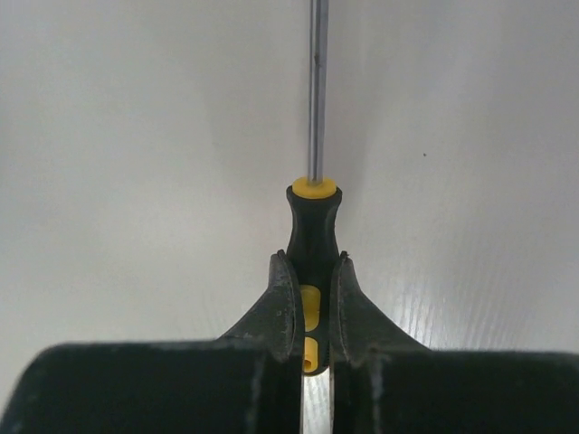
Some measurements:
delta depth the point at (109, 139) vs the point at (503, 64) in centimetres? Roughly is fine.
About 4 cm.
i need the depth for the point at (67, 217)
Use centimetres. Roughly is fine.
About 20 cm.
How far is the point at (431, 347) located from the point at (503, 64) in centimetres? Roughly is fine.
About 15 cm.
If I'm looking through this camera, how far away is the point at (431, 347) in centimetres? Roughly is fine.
About 21 cm.
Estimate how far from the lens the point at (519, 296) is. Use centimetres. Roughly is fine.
About 19 cm.
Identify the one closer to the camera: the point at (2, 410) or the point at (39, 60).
The point at (39, 60).
